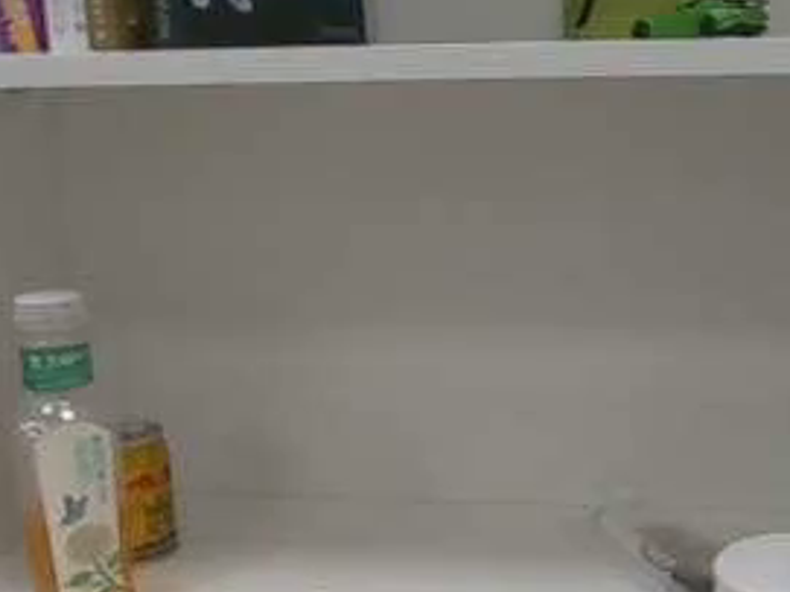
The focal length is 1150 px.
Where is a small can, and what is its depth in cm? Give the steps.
Position in the image: (150, 529)
Edges: (143, 420), (151, 557)
Span in pixels = √((151 - 143)² + (557 - 420)²) = 137 px
Physical span ≈ 9.6 cm
Distance from the camera = focal length × physical span / span in pixels = 1150 × 9.6 / 137 = 80.6 cm
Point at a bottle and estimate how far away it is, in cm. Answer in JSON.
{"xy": [80, 575], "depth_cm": 71.5}
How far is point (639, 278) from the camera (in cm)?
85.8
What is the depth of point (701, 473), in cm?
88.7
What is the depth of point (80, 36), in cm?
66.6
